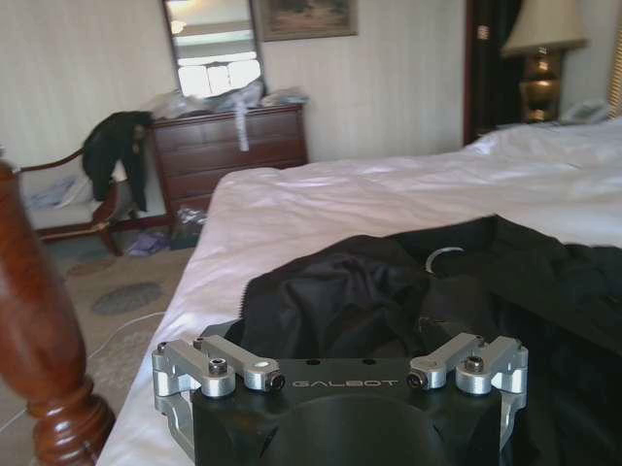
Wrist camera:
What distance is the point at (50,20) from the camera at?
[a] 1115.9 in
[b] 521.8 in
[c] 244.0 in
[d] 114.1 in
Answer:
d
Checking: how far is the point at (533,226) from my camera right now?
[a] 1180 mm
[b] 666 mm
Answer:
b
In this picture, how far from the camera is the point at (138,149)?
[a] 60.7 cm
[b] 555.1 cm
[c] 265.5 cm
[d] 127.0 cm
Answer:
c
